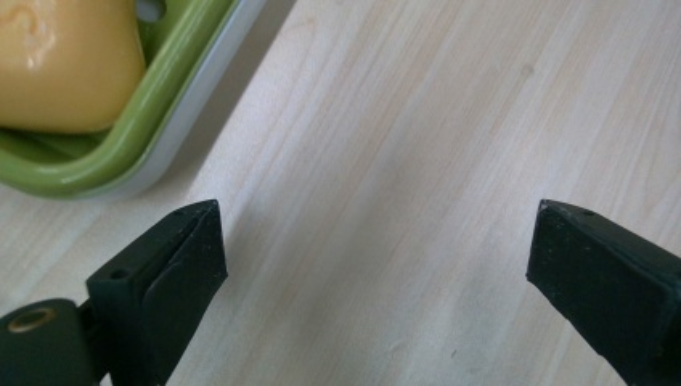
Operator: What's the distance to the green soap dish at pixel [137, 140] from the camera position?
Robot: About 9.0 cm.
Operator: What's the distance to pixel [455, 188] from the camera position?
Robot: About 14.0 cm.
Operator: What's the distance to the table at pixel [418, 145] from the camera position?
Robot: About 13.9 cm.
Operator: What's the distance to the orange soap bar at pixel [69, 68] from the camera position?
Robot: About 8.2 cm.
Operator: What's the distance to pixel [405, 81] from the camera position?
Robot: About 13.9 cm.
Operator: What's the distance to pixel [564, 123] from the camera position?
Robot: About 15.1 cm.
